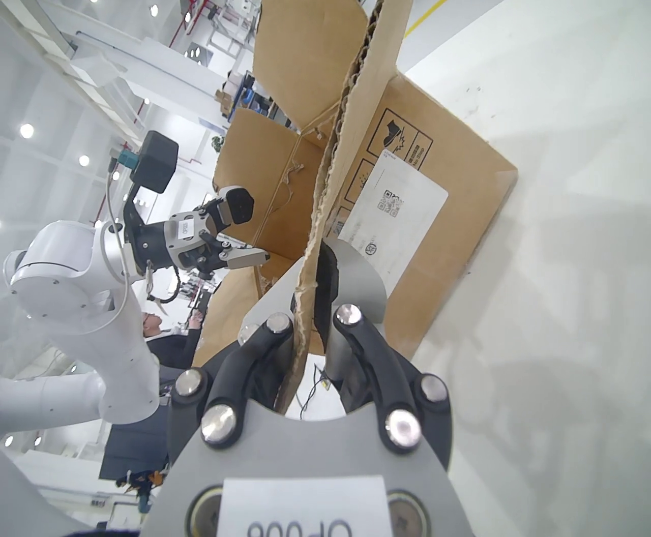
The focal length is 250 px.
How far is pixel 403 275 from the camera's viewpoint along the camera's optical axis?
20.3 centimetres

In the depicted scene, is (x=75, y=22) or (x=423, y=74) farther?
(x=75, y=22)

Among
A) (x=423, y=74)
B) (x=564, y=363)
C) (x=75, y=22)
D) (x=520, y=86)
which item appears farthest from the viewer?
(x=75, y=22)

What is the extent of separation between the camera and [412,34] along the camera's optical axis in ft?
6.077

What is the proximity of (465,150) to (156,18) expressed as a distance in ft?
29.622

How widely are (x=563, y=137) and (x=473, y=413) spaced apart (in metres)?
0.248

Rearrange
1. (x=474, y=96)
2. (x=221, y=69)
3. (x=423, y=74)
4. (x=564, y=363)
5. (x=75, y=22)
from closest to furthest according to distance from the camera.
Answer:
(x=564, y=363)
(x=474, y=96)
(x=423, y=74)
(x=75, y=22)
(x=221, y=69)

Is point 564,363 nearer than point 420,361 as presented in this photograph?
Yes

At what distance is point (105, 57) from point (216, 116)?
7.111 feet

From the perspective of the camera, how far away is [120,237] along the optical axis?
0.271 metres

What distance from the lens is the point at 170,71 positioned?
4743mm

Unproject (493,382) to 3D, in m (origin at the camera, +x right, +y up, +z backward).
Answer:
(0.145, -0.099, -0.185)

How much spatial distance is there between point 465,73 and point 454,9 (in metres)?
1.894

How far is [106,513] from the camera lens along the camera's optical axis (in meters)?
3.247

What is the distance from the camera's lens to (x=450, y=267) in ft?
0.725

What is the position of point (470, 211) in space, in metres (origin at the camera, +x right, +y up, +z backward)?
(0.133, 0.041, -0.199)

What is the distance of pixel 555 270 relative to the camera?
0.170m

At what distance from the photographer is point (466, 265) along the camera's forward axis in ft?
0.769

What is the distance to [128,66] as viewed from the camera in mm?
4446

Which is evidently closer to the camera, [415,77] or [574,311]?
[574,311]

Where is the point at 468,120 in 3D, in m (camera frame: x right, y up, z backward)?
(0.198, 0.179, -0.296)

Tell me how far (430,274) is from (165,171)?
265 mm

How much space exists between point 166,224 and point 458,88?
435mm
